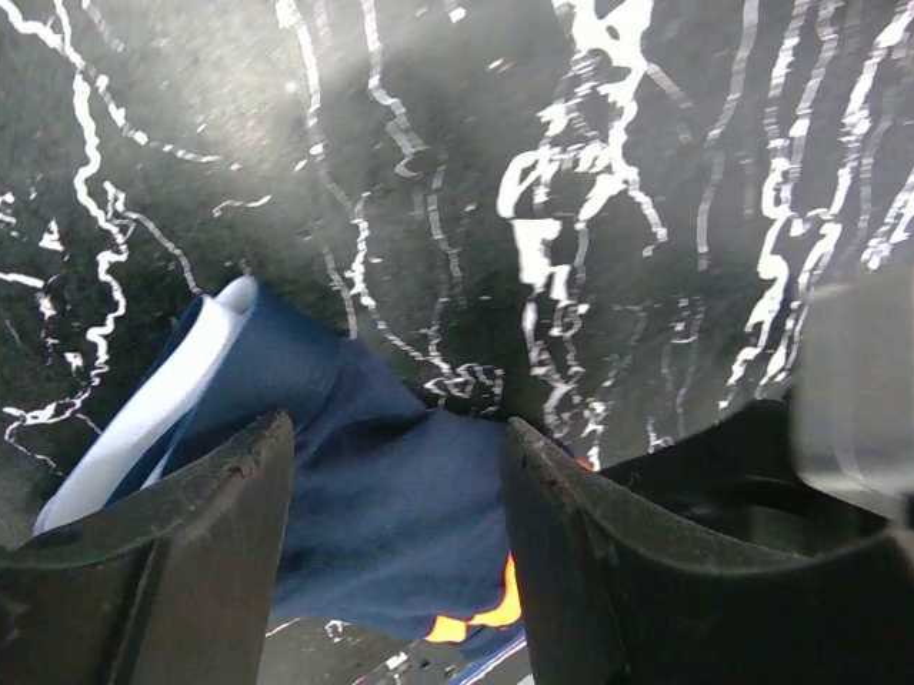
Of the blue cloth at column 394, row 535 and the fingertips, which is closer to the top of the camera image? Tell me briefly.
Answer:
The fingertips are nearer the top of the camera image than the blue cloth at column 394, row 535.
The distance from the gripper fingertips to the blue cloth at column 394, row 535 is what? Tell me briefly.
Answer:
That's about 6.9 centimetres.
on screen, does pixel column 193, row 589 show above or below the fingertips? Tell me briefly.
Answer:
In the image, pixel column 193, row 589 is below the fingertips.
